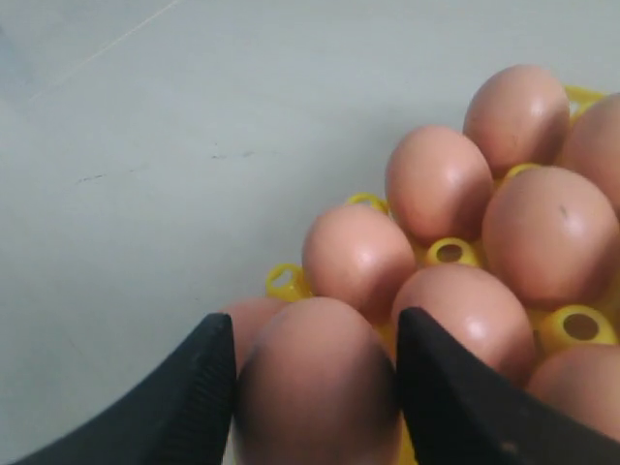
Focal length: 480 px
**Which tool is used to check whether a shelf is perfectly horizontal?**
A spirit level

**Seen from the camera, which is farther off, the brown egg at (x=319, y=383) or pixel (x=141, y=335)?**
pixel (x=141, y=335)

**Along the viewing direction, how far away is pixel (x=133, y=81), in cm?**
~52.0 cm

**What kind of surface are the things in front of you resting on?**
They are on a plain, pale grey surface.

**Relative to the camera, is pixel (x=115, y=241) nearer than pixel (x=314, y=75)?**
yep

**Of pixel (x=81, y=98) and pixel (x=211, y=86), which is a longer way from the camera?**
pixel (x=81, y=98)

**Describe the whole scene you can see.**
Several brown eggs sit in a yellow holder on a plain, pale surface. Two dark gripper fingers reach in from the bottom of the view, with one egg between them.

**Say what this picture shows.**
It shows a dark two-fingered gripper at a group of brown eggs in a yellow tray.

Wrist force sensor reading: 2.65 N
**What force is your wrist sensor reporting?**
Your wrist sensor is reporting 2.65 N.

